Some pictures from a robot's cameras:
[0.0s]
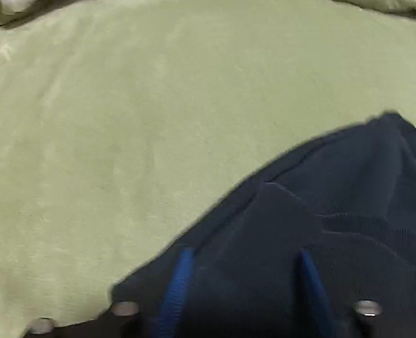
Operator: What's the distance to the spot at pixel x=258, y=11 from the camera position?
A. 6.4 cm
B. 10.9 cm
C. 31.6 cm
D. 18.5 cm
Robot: C
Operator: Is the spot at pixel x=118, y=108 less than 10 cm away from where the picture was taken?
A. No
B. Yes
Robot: A
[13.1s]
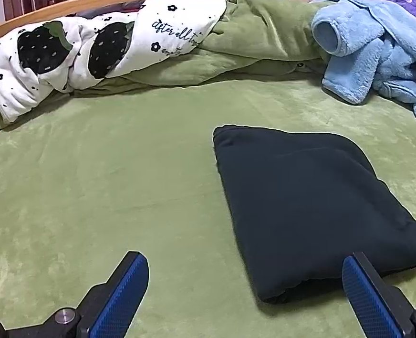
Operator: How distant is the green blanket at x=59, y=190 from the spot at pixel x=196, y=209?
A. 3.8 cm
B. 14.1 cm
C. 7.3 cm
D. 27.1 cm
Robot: D
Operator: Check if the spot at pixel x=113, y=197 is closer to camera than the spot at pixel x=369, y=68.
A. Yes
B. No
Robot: A
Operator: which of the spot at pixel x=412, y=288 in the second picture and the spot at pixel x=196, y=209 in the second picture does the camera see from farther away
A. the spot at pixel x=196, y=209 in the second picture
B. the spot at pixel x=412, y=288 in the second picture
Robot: A
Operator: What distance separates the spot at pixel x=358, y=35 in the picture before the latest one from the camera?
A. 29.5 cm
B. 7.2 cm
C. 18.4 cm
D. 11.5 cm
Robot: A
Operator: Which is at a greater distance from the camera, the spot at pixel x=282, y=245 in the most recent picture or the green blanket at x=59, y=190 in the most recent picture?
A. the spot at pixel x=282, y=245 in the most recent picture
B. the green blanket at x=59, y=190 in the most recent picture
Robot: B
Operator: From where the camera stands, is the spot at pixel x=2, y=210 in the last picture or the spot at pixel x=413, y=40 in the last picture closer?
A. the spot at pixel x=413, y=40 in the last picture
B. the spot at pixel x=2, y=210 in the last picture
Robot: B
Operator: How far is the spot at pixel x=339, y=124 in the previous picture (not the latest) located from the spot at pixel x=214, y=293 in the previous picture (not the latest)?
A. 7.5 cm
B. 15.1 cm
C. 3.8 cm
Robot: B
